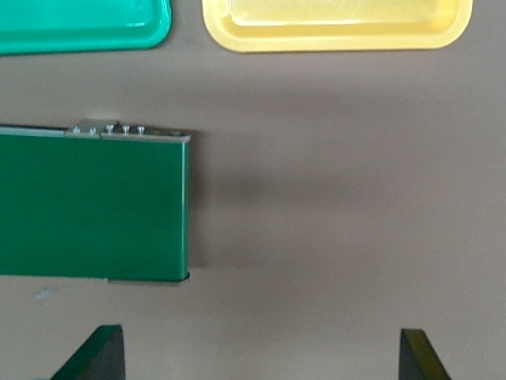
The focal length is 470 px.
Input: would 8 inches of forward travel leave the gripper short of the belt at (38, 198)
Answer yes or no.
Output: yes
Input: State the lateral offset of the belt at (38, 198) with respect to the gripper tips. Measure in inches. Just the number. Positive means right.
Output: -9.3
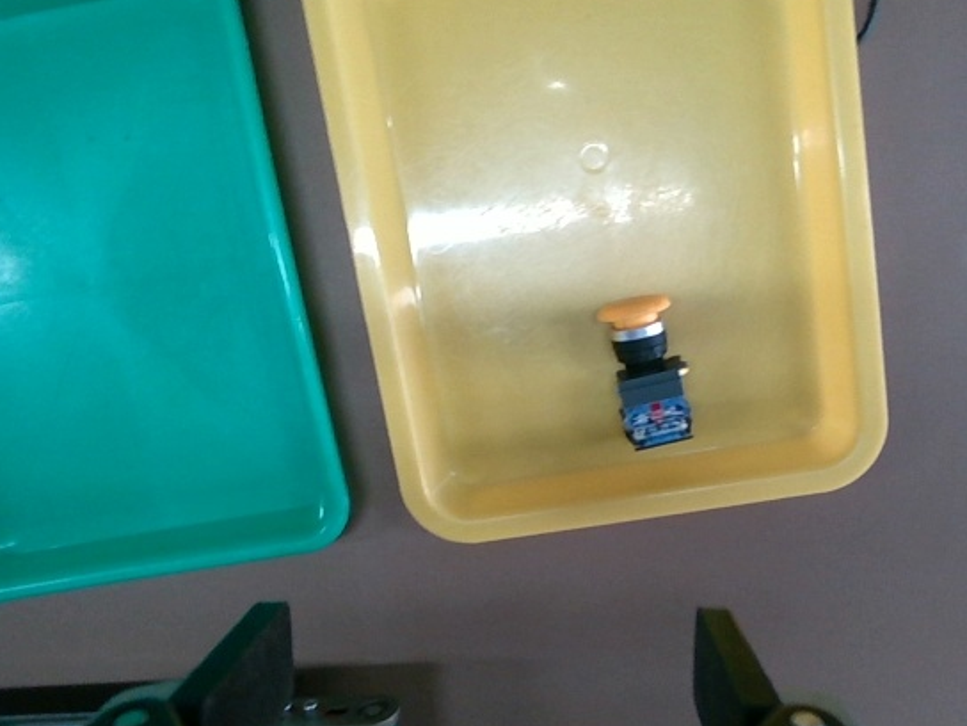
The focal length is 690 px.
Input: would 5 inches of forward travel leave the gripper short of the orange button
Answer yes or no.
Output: yes
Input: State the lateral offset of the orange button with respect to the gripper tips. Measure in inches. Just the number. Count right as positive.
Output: 2.6
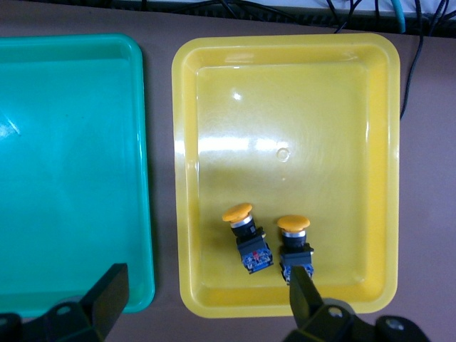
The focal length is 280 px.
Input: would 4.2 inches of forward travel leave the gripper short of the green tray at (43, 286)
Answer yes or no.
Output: yes
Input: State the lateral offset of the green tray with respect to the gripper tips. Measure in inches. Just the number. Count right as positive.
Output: -9.1
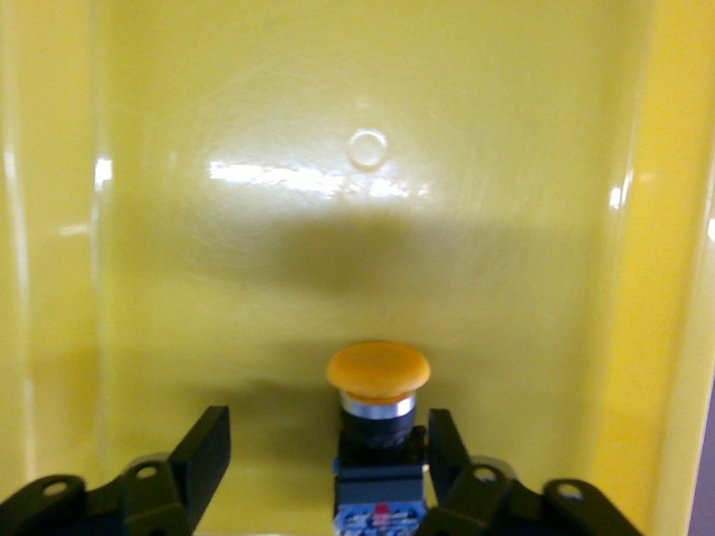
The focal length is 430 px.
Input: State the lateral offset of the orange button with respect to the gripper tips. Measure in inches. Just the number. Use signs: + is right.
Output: 0.7
